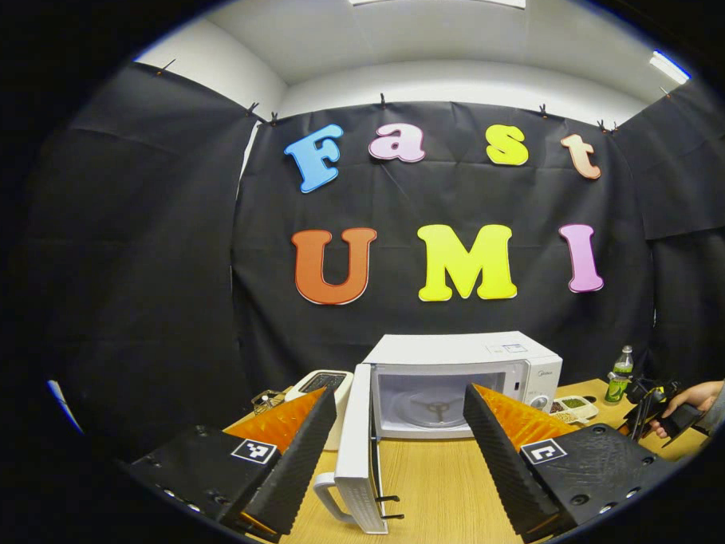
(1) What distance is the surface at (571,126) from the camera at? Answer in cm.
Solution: ~68.8 centimetres
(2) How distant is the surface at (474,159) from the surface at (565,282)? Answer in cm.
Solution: ~61.0 centimetres
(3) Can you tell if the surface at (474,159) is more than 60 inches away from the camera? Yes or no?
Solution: no
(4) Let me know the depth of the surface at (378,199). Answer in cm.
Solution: ~86.2 centimetres
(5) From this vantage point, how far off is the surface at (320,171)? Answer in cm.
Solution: ~91.7 centimetres
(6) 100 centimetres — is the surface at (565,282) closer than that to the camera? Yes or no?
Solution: yes
